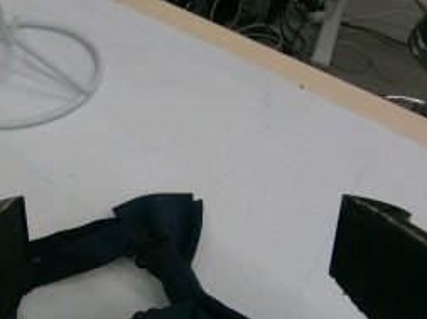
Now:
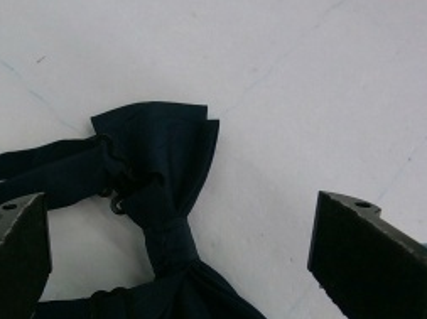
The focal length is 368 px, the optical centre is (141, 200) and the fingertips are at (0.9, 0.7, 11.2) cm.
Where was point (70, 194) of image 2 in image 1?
[105, 257]
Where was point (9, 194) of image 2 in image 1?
[62, 260]
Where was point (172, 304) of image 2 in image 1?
out of view
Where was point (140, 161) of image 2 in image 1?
[152, 231]
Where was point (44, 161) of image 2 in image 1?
[87, 232]
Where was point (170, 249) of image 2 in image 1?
[182, 284]
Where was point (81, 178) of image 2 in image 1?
[113, 243]
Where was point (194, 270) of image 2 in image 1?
[203, 297]
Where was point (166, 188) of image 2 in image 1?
[173, 245]
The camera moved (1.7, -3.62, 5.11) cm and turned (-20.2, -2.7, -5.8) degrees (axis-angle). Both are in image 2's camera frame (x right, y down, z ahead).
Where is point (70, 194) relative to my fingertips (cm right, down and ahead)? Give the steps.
In image 1: (105, 257)
Lens distortion: small
Corrected for the turn = (105, 257) rotated by (20.2, 2.7, 5.8) degrees = (123, 123)
Shift in y = 123 - 194 = -71 px
Pixels from centre = 123 - 200 = -77 px
Depth = (focal length * move down - pixels from centre * move ahead) / shift = (368 * (-3.62) - (-77) * 5.11) / (-71) = (-1332.16 - (-393.47)) / (-71) = -938.69 / (-71) = 13.2 cm
Right of the camera = (x - centre x) * depth / focal length = (70 - 141) * 13.2 / 368 = -2.5 cm
Down from the camera = (y - centre y) * depth / focal length = (194 - 200) * 13.2 / 368 = -0.2 cm
Offset = (right, down, depth) - fingertips = (-2.5, -0.2, 13.2) - (0.9, 0.7, 11.2) = (-3.4, -0.9, 2.0) cm
Between the fingers? no
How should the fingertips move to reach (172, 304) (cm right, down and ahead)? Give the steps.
In image 1: out of view, so can't triangulate
Depth: about 12.3 cm
Right of the camera = (x - centre x) * depth / focal length = (172 - 141) * 12.3 / 368 = 1.0 cm
Down from the camera = (y - centre y) * depth / focal length = (304 - 200) * 12.3 / 368 = 3.5 cm
Offset = (right, down, depth) - fingertips = (1.0, 3.5, 12.3) - (0.9, 0.7, 11.2) = (0.1, 2.8, 1.1) cm
Between the fingers? no
